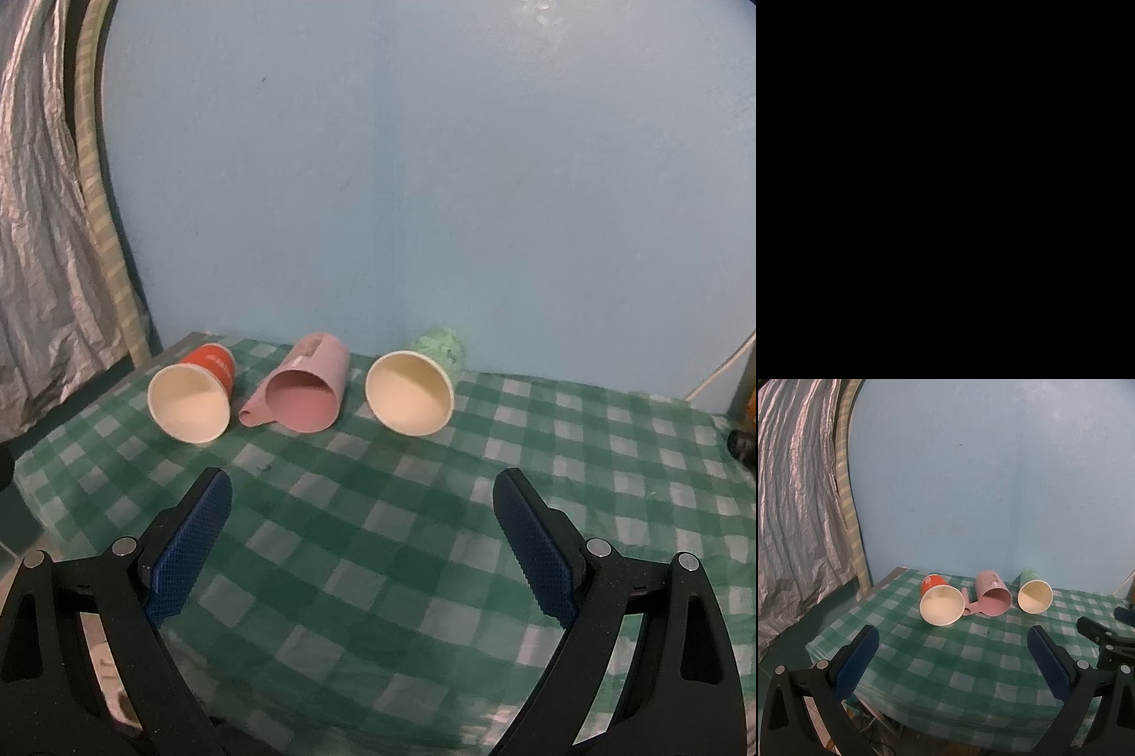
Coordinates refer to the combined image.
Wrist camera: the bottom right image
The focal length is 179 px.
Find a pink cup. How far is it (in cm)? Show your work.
Position in the image: (992, 596)
Edges: (984, 571), (988, 615)
Size in pixels = √((988 − 984)² + (615 − 571)²) = 44 px
True size ≈ 10.8 cm
Depth = focal length × true size ÷ size in pixels = 179 × 10.8 ÷ 44 = 43.9 cm
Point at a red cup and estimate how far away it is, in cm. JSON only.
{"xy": [941, 599], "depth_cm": 38.1}
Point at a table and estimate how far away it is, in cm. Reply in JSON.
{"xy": [953, 668], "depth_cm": 26.3}
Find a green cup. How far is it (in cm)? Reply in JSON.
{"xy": [1032, 592], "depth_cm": 43.7}
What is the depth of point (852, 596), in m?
0.686
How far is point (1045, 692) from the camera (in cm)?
21.1
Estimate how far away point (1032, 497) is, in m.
0.419
